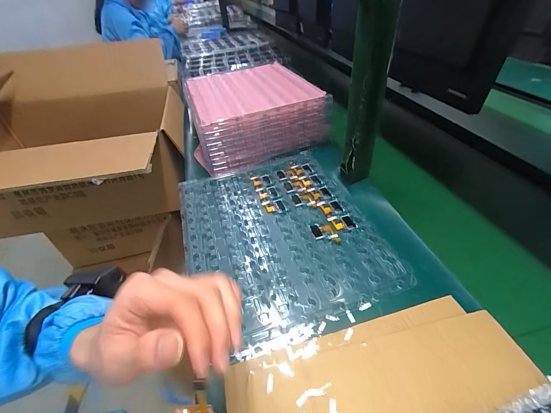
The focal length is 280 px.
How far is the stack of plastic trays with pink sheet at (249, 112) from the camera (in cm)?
73.4
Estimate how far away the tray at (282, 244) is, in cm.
47.8
